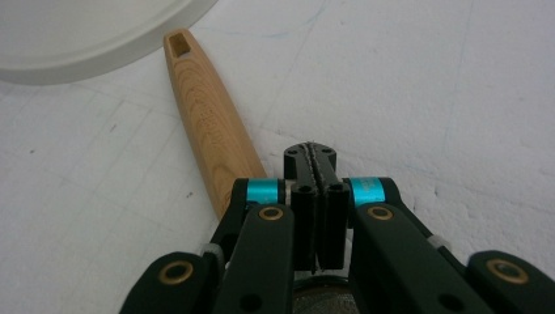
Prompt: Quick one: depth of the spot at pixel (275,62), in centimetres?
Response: 14.6 centimetres

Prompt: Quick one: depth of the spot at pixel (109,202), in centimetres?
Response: 12.4 centimetres

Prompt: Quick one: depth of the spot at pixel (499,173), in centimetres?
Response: 10.4 centimetres

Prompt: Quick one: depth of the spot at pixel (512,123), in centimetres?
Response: 11.2 centimetres

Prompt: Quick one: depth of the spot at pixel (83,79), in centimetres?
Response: 16.1 centimetres

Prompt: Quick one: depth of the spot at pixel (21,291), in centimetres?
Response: 11.3 centimetres

